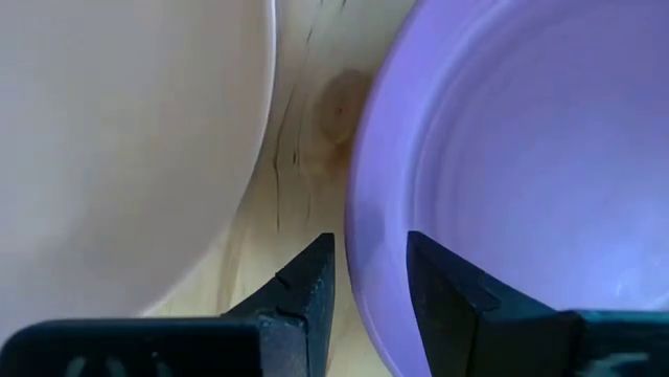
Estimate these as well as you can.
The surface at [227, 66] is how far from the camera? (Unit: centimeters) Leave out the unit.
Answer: 10.7
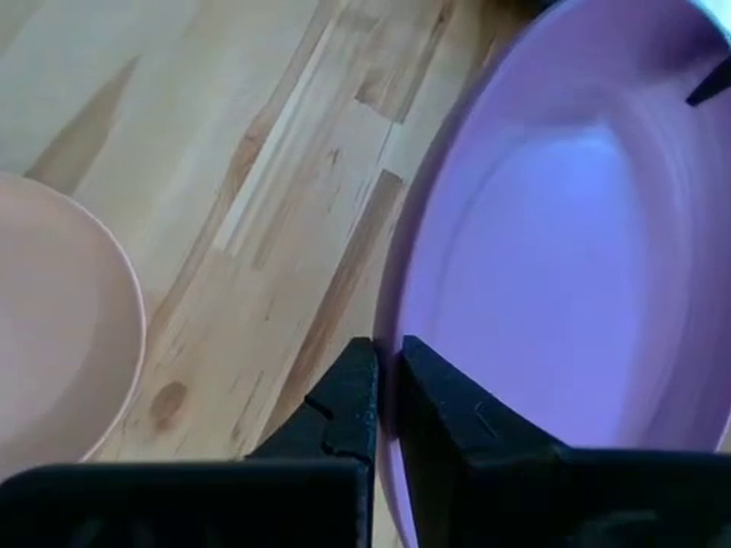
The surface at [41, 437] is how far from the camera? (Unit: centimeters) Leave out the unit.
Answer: 29.1
